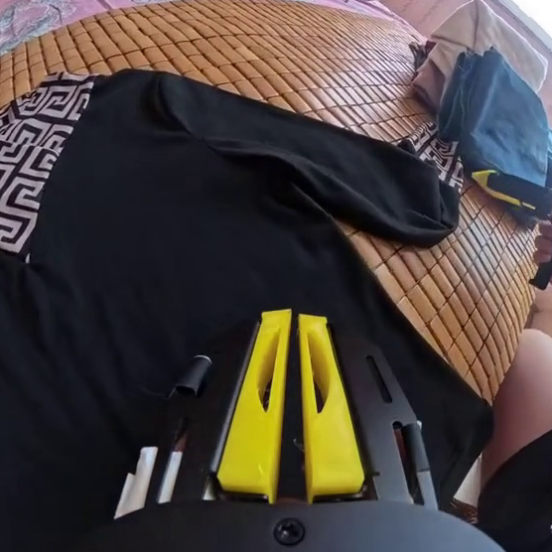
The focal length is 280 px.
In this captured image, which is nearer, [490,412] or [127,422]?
[127,422]

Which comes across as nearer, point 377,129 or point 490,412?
point 490,412

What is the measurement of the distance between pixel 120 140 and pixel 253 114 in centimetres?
13.8

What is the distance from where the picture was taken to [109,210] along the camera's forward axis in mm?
197

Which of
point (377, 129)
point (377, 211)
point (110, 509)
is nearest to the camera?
point (110, 509)

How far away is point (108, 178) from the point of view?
20.6 centimetres

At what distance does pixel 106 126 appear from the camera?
222mm

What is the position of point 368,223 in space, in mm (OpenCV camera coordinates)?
(90, -52, 263)

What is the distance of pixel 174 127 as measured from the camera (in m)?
0.242

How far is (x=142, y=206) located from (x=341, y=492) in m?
0.223

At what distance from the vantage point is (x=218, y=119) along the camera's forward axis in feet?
0.861

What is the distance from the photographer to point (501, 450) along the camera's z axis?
0.253 m

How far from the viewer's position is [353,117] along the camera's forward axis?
1.130 ft

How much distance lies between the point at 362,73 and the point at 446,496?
0.621 metres

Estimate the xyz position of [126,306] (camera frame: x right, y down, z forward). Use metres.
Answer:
(-0.102, 0.018, 0.177)

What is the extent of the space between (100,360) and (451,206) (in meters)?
0.413

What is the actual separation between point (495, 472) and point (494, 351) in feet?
0.561

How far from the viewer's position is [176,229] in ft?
0.684

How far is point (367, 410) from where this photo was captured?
7.1 cm

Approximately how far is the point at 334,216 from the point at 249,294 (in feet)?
0.376

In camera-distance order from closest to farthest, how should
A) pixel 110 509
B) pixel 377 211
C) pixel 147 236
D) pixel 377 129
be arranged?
pixel 110 509 → pixel 147 236 → pixel 377 211 → pixel 377 129

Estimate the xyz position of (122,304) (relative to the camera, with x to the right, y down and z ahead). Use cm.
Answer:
(-10.5, 1.7, 17.7)

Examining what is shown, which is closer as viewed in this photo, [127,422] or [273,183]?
[127,422]
